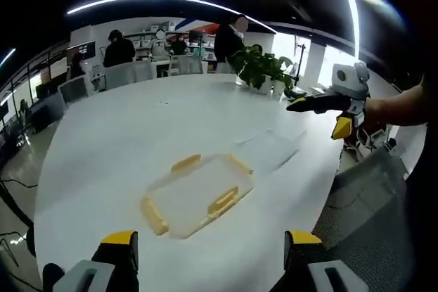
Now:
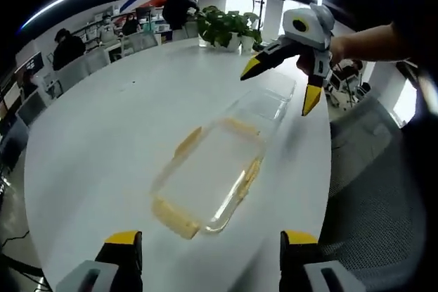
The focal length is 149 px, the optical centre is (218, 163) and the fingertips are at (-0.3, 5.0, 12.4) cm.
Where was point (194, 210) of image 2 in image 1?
[171, 216]
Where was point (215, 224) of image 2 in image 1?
[183, 231]
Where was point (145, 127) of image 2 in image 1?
[162, 142]
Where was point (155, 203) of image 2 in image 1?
[144, 200]
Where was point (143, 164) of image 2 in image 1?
[147, 171]
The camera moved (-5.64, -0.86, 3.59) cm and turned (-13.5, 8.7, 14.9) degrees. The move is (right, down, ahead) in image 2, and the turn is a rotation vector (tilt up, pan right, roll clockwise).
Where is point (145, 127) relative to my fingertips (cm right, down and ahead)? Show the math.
Same point in image 1: (162, 142)
Lens distortion: too large to triangulate
Estimated depth ~ 25.6 cm
Right of the camera ~ -13.8 cm
Down from the camera ~ -7.0 cm
Offset = (right, down, depth) - fingertips = (-13.8, -7.0, 25.6) - (-0.3, 5.0, 12.4) = (-13.5, -12.0, 13.2) cm
Would closing now pinch that exact spot? no
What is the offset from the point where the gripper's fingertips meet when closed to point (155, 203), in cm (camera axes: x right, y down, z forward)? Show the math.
Same point in image 1: (144, 200)
Lens distortion: large, but it mostly cancels out here
With the camera's turn undone = (144, 200) rotated by (13.5, -8.7, -14.9) degrees = (126, 187)
Disparity in x = 126 - 155 = -29 px
Pixels from centre = 126 - 218 = -92 px
Depth = (focal length * move right - pixels from centre * move ahead) / disparity = (149 * (-5.64) - (-92) * 3.59) / (-29) = (-840.36 - (-330.28)) / (-29) = -510.08 / (-29) = 17.6 cm
Right of the camera ~ -8.2 cm
Down from the camera ~ 5.2 cm
Offset = (right, down, depth) - fingertips = (-8.2, 5.2, 17.6) - (-0.3, 5.0, 12.4) = (-7.9, 0.2, 5.2) cm
Would closing now pinch that exact spot? no
